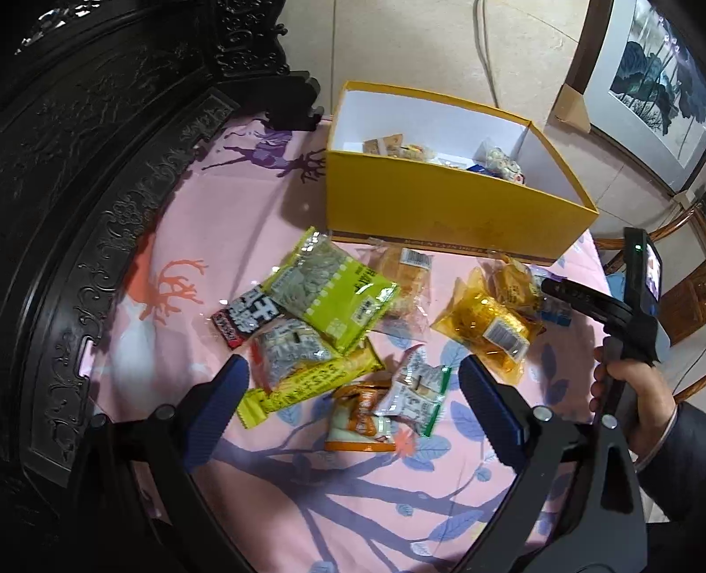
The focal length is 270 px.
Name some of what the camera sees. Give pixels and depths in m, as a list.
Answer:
- orange packet [359, 420]: 0.200 m
- white-green packet [417, 393]: 0.205 m
- yellow bar [308, 388]: 0.213 m
- yellow box [446, 211]: 0.254 m
- green packet [331, 290]: 0.236 m

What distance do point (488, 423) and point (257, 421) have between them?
191mm

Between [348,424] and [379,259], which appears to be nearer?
[348,424]

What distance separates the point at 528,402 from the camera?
0.228 meters

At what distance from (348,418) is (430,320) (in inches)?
5.10

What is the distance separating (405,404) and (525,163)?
43.2cm

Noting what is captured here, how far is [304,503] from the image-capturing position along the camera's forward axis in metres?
0.176

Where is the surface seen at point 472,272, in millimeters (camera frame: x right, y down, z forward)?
(129, -15, 272)

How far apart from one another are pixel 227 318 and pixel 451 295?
0.232 metres

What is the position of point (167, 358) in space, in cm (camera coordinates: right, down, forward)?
(-18.3, 7.3, 21.8)

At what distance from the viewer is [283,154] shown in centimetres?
39.8

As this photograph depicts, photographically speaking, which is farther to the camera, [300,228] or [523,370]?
[300,228]

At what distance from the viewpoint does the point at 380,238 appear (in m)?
0.302

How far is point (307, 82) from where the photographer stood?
1.175ft

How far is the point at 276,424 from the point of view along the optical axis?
0.212 meters

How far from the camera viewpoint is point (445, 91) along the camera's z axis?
0.410 m

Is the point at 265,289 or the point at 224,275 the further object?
the point at 224,275

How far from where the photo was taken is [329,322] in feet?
0.753
